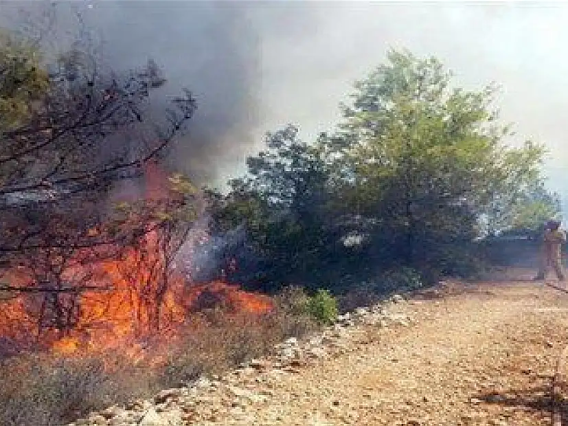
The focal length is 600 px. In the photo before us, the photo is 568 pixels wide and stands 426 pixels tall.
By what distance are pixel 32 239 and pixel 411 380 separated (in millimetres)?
8380

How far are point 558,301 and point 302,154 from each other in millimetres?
10286

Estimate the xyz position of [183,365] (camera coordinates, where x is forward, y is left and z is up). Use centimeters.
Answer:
(863, 144, -218)

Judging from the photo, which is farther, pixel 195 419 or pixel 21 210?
pixel 21 210

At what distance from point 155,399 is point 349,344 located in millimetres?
3517

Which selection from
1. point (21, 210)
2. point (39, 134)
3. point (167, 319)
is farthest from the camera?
point (167, 319)

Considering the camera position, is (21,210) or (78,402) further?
(21,210)

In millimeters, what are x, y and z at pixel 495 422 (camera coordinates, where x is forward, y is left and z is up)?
(5872, -2082, -2064)

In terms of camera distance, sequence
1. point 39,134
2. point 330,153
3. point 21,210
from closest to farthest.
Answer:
1. point 39,134
2. point 21,210
3. point 330,153

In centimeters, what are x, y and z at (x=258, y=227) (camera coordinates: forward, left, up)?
(2002, 84, -49)

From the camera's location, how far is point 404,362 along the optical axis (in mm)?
8281

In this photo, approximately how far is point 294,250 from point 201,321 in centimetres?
659

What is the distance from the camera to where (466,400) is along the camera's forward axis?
661 cm

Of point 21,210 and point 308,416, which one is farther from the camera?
point 21,210

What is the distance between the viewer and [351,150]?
742 inches

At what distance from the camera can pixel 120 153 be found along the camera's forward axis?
17.1 m

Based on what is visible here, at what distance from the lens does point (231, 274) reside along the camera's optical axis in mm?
20907

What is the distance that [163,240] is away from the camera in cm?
1928

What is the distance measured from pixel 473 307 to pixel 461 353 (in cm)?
433

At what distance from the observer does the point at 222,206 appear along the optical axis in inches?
797

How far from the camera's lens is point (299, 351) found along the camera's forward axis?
8897 mm

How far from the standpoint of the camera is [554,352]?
871 cm

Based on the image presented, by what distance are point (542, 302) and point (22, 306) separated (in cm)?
1362
